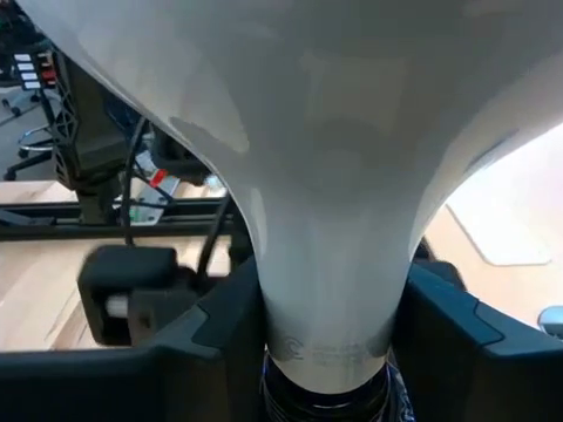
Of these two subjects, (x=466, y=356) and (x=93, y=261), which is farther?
(x=93, y=261)

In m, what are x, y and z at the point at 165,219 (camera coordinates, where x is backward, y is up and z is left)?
(-0.541, -0.012, 0.160)

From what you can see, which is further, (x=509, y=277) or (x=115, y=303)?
(x=509, y=277)

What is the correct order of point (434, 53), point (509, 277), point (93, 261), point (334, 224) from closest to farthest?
point (434, 53)
point (334, 224)
point (93, 261)
point (509, 277)

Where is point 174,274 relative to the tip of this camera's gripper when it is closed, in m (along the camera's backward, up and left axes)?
(-0.060, -0.009, 0.063)

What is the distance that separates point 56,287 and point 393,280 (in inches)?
18.42

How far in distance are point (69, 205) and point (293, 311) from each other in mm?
573

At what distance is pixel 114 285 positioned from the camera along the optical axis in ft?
0.527

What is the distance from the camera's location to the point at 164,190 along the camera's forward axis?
574 millimetres

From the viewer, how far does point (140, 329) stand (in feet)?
0.517

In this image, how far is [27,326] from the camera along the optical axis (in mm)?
398

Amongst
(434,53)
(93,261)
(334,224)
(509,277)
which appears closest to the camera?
(434,53)

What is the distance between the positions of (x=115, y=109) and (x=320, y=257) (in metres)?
0.461

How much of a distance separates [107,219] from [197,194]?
0.131 m

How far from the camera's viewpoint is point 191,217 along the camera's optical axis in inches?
21.16

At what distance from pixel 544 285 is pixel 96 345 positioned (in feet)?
1.559

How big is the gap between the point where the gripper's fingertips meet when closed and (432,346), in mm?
39

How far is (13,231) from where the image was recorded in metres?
0.525

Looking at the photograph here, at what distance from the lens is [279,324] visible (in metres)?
0.083

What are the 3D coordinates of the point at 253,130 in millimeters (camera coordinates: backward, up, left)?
(-57, 12, 4)

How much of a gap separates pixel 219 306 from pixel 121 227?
0.481 metres

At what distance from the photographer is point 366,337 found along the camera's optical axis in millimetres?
81

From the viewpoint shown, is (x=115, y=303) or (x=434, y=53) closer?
(x=434, y=53)

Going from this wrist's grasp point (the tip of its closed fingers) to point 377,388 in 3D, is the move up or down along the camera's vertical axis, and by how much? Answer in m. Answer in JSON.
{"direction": "down", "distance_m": 0.027}

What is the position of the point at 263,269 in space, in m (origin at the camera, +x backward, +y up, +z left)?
(-0.080, -0.012, 0.004)

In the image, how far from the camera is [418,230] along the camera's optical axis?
69mm

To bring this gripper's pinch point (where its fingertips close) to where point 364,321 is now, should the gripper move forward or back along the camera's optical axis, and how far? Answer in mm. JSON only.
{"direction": "back", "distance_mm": 30}
